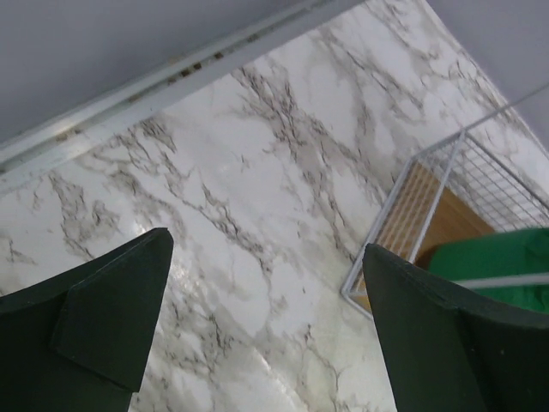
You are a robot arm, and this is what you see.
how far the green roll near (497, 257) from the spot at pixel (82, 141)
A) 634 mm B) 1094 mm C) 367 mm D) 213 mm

C

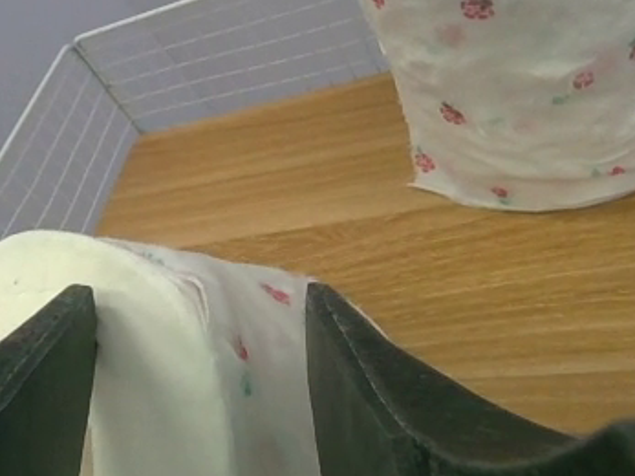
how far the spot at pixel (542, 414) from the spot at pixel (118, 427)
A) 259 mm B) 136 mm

B

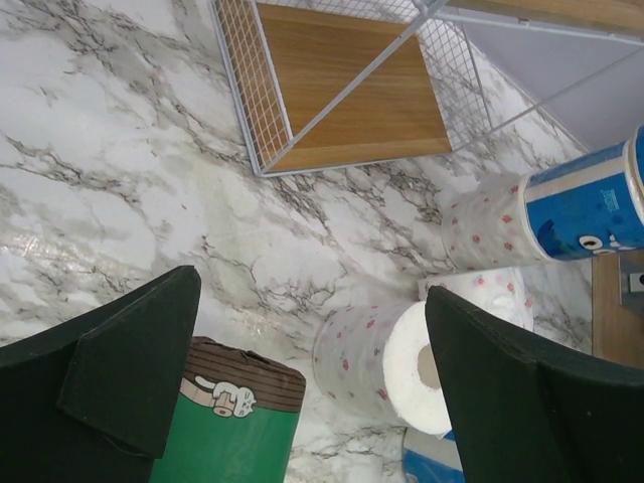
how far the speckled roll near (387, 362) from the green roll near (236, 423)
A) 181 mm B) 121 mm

B

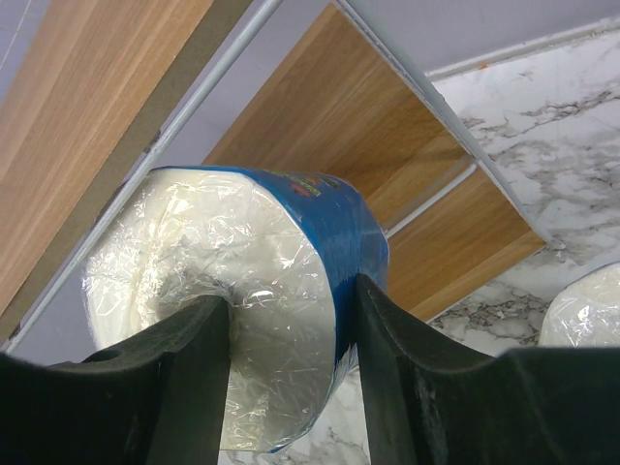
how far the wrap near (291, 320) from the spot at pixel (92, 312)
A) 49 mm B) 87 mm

B

